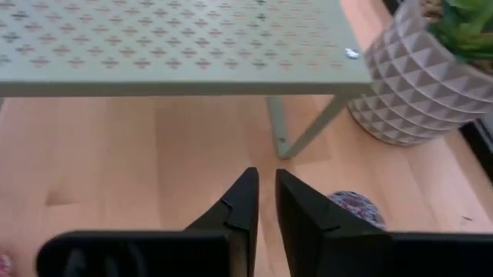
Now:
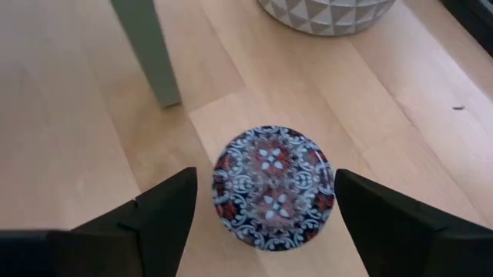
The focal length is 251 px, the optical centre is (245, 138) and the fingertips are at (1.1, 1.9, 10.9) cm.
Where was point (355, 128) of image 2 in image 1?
[396, 209]
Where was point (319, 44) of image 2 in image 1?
[382, 147]
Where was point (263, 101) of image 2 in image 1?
[340, 171]
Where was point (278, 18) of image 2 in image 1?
[360, 123]
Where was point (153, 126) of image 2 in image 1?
[272, 167]
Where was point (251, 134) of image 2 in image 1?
[345, 194]
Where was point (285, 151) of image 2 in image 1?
[362, 210]
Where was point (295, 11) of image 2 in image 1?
[375, 124]
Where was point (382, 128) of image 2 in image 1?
[414, 216]
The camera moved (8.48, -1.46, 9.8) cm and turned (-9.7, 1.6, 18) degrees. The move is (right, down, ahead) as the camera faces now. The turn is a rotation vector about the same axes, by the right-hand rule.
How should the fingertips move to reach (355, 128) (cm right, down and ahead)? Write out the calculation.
In image 1: (396, 209)
Lens distortion: small
Without the rotation = (396, 209) rotated by (9.7, -1.6, -18) degrees = (392, 118)
Disparity in x = 392 - 355 = 37 px
Pixels from centre = 392 - 245 = 147 px
Depth = (focal length · move right - pixels from centre · move ahead) / disparity = (251 · 8.48 - 147 · 9.8) / 37 = (2128.48 - 1440.6) / 37 = 687.88 / 37 = 18.6 cm
Right of the camera = (x - centre x) · depth / focal length = (355 - 245) · 18.6 / 251 = 8.2 cm
Down from the camera = (y - centre y) · depth / focal length = (128 - 138) · 18.6 / 251 = -0.7 cm
Offset = (right, down, depth) - fingertips = (8.2, -0.7, 18.6) - (1.1, 1.9, 10.9) = (7.1, -2.6, 7.7) cm
Would the fingertips close on that exact spot? no
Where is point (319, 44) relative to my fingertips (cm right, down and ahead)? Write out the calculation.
In image 1: (382, 147)
Lens distortion: small
Without the rotation = (382, 147) rotated by (9.7, -1.6, -18) degrees = (365, 63)
Disparity in x = 365 - 319 = 46 px
Pixels from centre = 365 - 245 = 120 px
Depth = (focal length · move right - pixels from centre · move ahead) / disparity = (251 · 8.48 - 120 · 9.8) / 46 = (2128.48 - 1176) / 46 = 952.48 / 46 = 20.7 cm
Right of the camera = (x - centre x) · depth / focal length = (319 - 245) · 20.7 / 251 = 6.1 cm
Down from the camera = (y - centre y) · depth / focal length = (44 - 138) · 20.7 / 251 = -7.8 cm
Offset = (right, down, depth) - fingertips = (6.1, -7.8, 20.7) - (1.1, 1.9, 10.9) = (5.0, -9.7, 9.8) cm
Would the fingertips close on that exact spot? no
